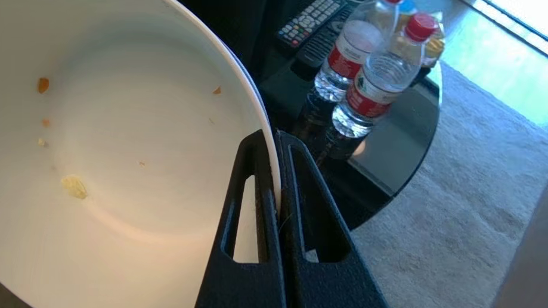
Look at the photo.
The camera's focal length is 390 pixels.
> Say how much deeper the surface at (513, 249) sits than the surface at (361, 142). Round it. Use a full sentence.
From the camera, the surface at (513, 249) is more distant than the surface at (361, 142) by 49 cm.
> The surface at (489, 258) — depth? Round it. Use a full sentence.
The surface at (489, 258) lies at roughly 107 cm from the camera.
> Based on this photo, what's the distance between the surface at (361, 142) and the surface at (429, 229)? Round it. Use a full sentence.
In the real scene, the surface at (361, 142) and the surface at (429, 229) are separated by 58 cm, point to point.
> For this image, determine the depth of the surface at (293, 108). Round it. Use a full sentence.
The distance from the camera to the surface at (293, 108) is 62 cm.
> Estimate the true distance between the surface at (452, 243) and the surface at (276, 26). Round it. Use a full sentence.
From the surface at (452, 243) to the surface at (276, 26) it is 76 cm.
